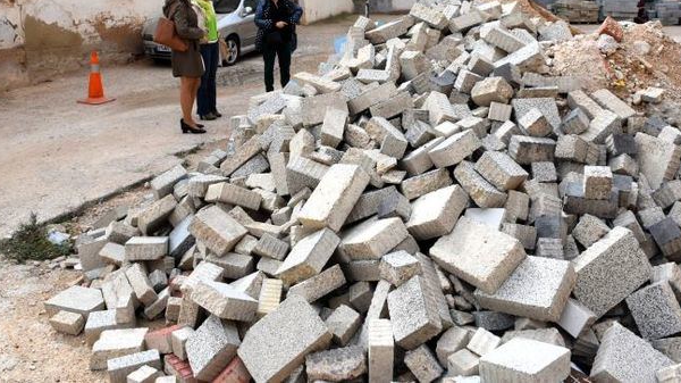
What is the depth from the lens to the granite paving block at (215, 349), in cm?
367.4
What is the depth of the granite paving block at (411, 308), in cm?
351.2
